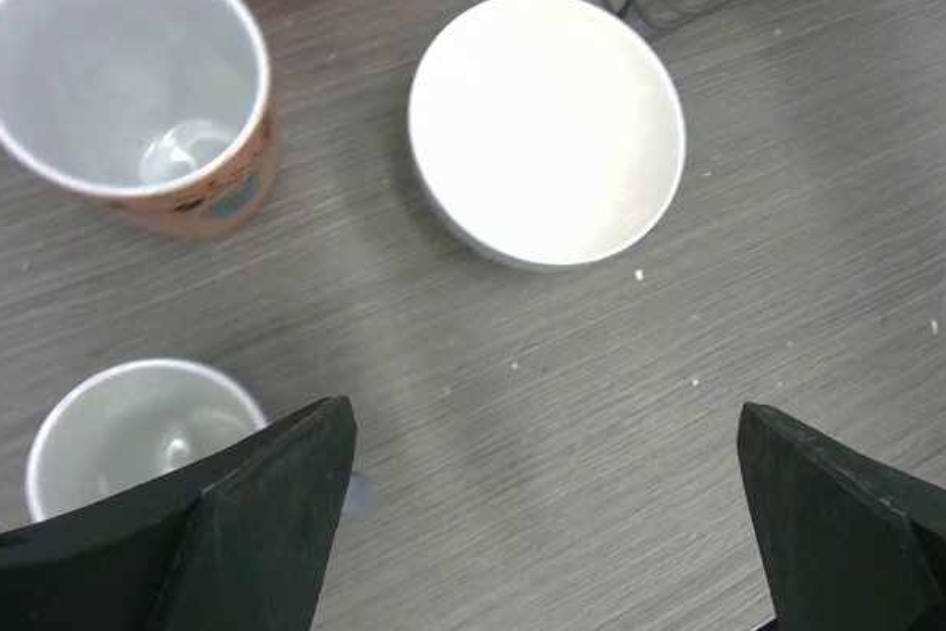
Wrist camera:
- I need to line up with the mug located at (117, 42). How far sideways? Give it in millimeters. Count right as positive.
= -152
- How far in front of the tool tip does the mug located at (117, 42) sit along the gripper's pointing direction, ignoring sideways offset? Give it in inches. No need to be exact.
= 6
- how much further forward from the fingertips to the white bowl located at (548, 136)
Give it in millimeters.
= 168
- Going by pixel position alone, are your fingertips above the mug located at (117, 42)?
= No.
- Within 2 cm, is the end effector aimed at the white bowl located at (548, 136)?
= No.
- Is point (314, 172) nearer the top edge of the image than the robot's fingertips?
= Yes.
